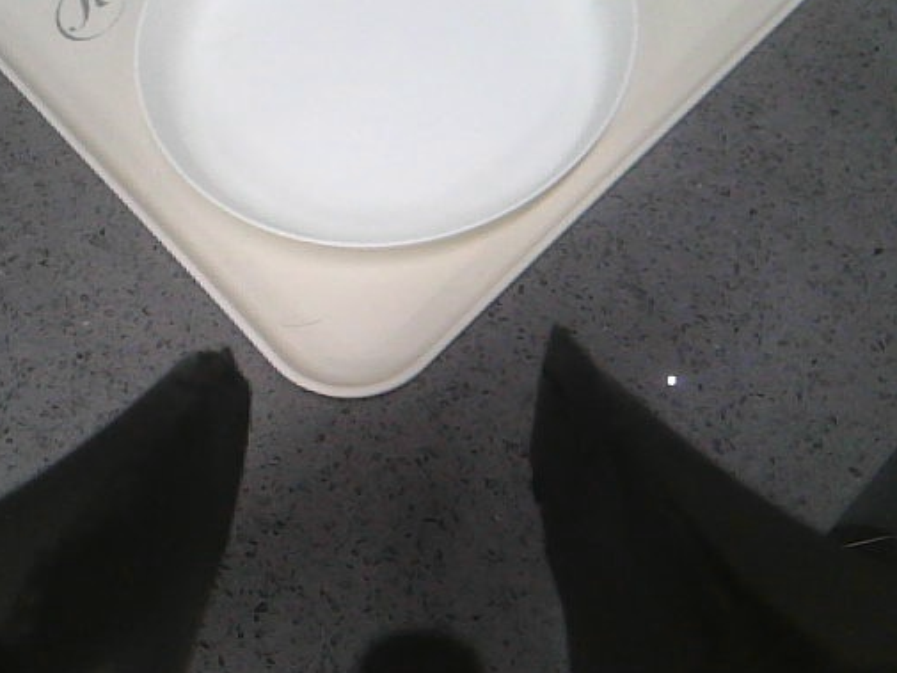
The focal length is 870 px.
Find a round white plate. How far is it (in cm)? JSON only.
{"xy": [386, 36], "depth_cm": 34.1}
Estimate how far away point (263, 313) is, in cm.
29.4
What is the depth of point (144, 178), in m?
0.322
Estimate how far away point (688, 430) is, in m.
0.265
